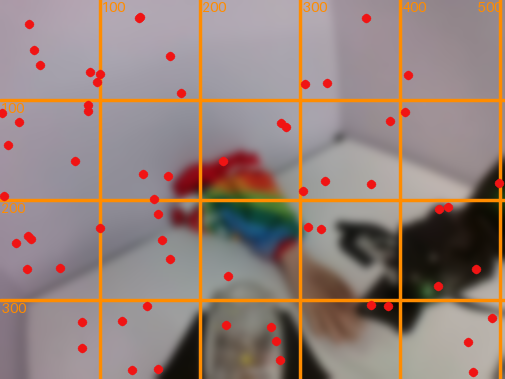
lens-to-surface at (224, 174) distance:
0.67 metres
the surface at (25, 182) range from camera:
0.45 metres
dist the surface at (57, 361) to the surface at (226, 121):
0.68 metres
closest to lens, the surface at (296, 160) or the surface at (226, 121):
The surface at (226, 121)
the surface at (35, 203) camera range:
0.48 metres
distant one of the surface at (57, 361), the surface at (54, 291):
The surface at (54, 291)
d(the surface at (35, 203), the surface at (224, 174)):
0.47 metres
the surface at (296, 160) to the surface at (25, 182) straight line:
0.77 metres
